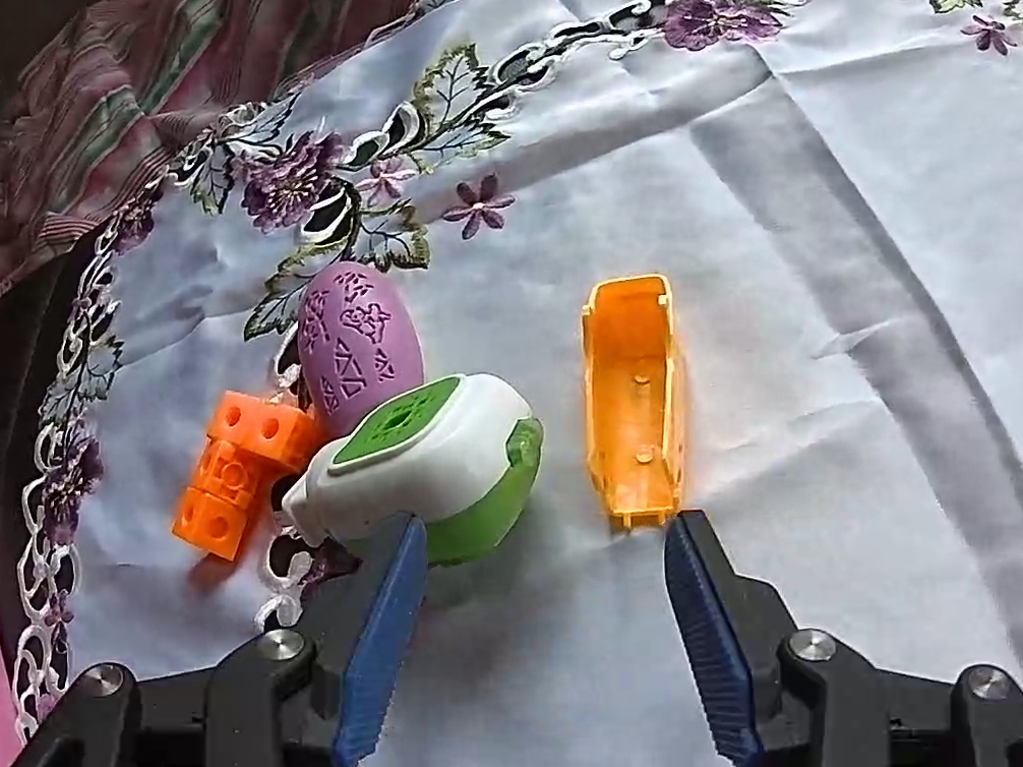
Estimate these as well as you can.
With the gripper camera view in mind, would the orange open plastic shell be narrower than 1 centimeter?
no
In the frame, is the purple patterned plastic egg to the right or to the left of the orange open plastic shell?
left
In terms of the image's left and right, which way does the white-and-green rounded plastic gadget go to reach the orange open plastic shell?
right
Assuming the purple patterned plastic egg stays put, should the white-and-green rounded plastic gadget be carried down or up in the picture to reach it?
up
